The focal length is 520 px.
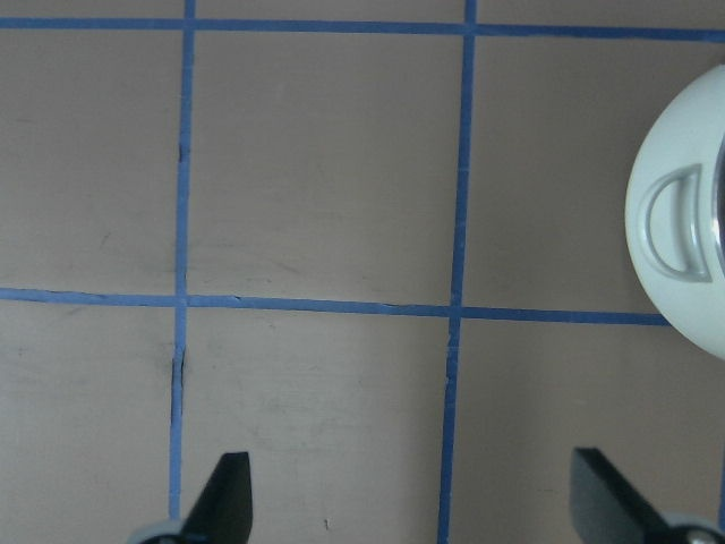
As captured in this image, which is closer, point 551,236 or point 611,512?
point 611,512

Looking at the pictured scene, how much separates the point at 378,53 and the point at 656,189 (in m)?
0.24

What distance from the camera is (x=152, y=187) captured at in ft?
1.48

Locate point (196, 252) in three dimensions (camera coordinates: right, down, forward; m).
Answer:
(-0.148, -0.016, 0.453)

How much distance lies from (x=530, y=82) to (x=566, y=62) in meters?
0.03

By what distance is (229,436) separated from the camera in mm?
459

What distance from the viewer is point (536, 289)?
44.2 centimetres

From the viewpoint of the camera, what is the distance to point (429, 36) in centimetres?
43.7

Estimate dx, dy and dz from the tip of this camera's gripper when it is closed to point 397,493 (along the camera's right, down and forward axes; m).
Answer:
(0.014, 0.135, 0.295)

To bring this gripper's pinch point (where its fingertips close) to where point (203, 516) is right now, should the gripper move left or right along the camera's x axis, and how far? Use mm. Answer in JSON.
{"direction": "left", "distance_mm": 47}

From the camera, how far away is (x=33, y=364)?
0.46 metres

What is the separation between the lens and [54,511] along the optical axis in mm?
469

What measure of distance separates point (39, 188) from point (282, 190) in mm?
215

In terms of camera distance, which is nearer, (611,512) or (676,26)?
(611,512)

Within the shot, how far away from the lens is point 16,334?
0.46 metres

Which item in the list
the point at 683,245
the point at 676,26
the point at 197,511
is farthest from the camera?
the point at 676,26

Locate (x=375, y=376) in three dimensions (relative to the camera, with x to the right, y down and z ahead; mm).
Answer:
(7, 91, 451)

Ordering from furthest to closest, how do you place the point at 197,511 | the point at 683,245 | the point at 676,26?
the point at 676,26 > the point at 683,245 > the point at 197,511

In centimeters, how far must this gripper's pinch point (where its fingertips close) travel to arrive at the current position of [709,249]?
26.0

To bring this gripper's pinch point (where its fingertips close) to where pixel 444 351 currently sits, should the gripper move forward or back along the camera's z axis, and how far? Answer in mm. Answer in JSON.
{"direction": "forward", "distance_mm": 287}

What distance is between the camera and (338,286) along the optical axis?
44.9 cm

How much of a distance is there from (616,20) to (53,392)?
0.58 meters

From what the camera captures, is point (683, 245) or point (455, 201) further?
point (455, 201)

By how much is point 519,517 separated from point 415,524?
0.295 feet

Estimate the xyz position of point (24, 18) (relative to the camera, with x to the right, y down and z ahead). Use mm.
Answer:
(-298, -219, 451)

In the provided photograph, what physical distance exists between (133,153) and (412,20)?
264mm

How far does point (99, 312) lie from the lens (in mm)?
459
